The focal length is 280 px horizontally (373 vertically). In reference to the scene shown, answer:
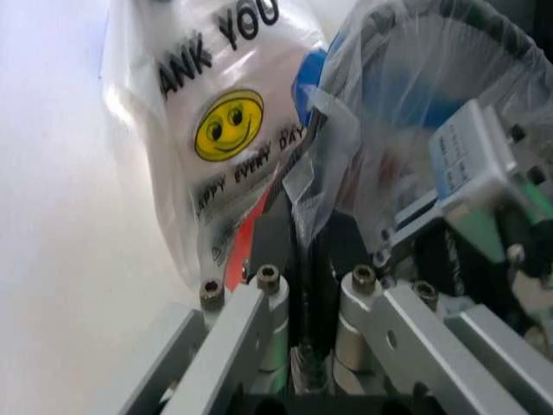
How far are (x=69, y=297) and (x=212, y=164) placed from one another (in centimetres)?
24.9

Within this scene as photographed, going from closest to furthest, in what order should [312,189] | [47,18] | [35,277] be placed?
[312,189], [47,18], [35,277]

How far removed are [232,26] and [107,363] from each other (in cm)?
43.1

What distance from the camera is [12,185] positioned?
1.102 feet

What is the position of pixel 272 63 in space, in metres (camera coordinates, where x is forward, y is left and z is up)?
(0.381, 0.003, 0.150)

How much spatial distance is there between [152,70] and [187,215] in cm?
15.5

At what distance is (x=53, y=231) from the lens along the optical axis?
367 mm

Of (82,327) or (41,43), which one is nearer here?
(41,43)

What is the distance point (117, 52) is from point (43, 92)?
11.3cm

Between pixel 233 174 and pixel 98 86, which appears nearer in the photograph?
pixel 98 86

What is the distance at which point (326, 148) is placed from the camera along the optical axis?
10.8cm

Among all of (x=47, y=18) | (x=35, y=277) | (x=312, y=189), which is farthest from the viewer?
(x=35, y=277)

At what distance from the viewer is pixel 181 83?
1.273 ft

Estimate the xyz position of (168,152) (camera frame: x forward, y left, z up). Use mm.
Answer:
(331, 127, 51)

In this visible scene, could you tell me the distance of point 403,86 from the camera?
14.3 centimetres

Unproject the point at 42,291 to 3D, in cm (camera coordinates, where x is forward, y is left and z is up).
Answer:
(37.9, 31.7, -8.3)

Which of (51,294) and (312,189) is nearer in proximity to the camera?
(312,189)

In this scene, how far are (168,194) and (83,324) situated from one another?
8.49 inches

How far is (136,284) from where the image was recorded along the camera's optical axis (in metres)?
0.437

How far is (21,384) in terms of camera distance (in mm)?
395

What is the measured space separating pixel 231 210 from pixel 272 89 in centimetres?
15.9

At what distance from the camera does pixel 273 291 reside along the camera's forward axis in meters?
0.085

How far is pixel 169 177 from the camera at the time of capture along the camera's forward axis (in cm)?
34.7
